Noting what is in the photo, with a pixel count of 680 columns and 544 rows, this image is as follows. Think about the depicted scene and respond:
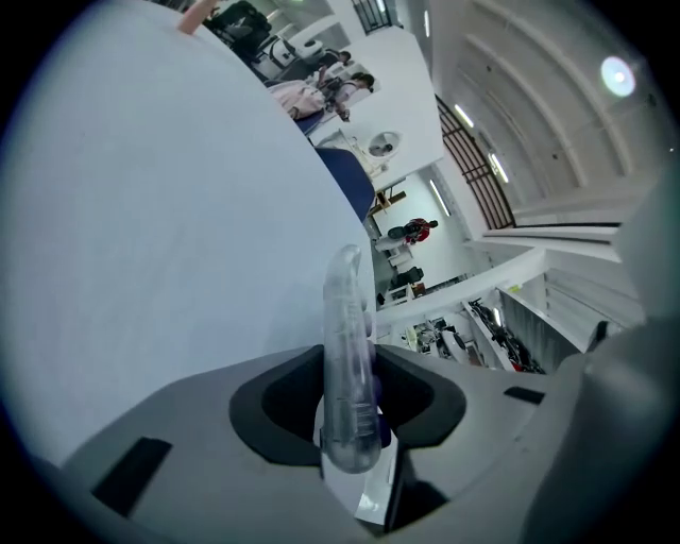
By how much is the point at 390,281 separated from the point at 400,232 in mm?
1335

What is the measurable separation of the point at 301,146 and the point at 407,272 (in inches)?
188.68

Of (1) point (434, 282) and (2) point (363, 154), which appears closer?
(2) point (363, 154)

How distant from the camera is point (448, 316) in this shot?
1589mm

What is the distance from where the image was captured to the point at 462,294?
1501mm

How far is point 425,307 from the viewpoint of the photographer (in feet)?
5.643

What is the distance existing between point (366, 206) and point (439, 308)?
58.90 inches

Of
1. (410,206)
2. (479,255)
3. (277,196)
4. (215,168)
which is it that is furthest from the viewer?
(410,206)

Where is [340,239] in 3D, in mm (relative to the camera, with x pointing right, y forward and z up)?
(-6, 360, 71)

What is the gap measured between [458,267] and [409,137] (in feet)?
12.938

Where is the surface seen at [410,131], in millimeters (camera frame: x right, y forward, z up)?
(1113, 2033, 2305)

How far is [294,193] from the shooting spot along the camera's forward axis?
26.3cm

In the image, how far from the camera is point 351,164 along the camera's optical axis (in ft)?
2.195

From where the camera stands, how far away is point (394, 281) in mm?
4541

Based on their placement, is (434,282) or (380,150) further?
(434,282)

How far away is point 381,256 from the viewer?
171.58 inches

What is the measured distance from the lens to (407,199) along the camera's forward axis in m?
4.470

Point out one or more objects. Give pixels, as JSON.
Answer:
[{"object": "calculator", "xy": [347, 350]}, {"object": "table", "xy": [159, 211]}]
